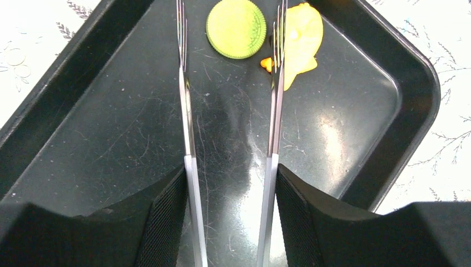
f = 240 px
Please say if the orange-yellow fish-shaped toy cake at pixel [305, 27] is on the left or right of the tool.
right
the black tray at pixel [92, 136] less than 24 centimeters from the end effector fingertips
yes
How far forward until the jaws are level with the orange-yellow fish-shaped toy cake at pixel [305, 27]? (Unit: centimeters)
9.1
